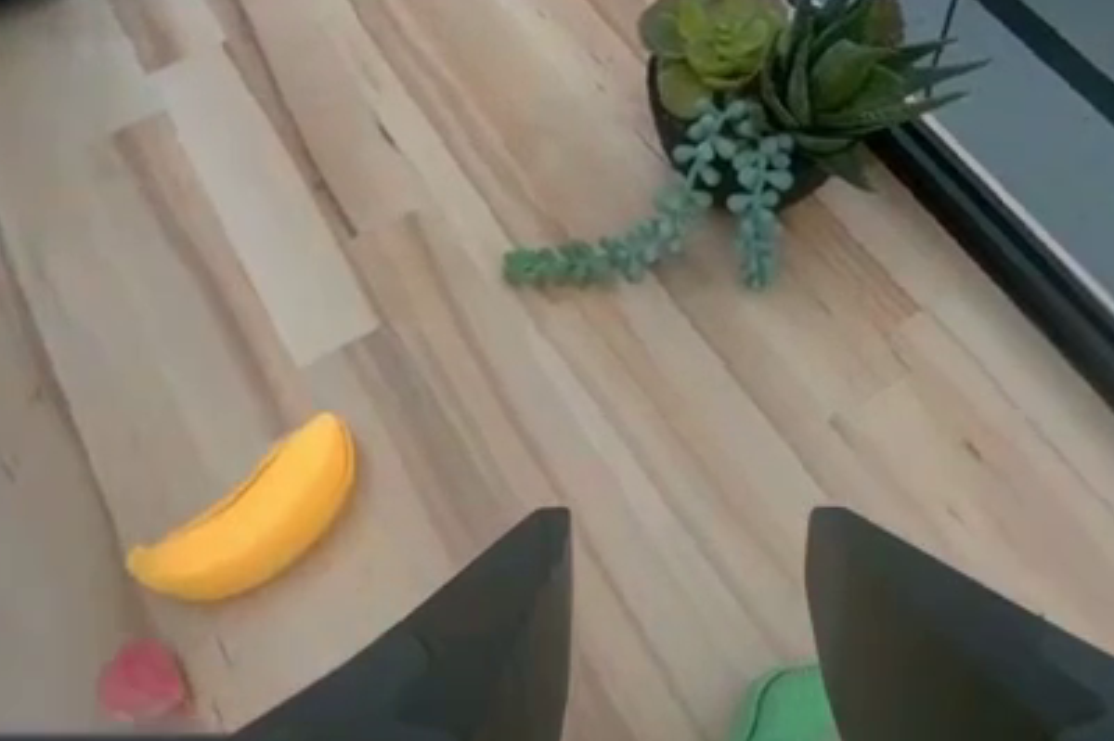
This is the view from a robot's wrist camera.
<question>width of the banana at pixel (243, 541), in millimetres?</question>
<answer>Approximately 34 millimetres.</answer>
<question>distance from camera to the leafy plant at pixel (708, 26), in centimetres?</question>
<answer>Approximately 38.4 centimetres.</answer>
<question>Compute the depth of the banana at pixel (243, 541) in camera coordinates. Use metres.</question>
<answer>Approximately 0.335 metres.</answer>
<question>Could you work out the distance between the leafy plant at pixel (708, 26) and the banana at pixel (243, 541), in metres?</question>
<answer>Approximately 0.280 metres.</answer>
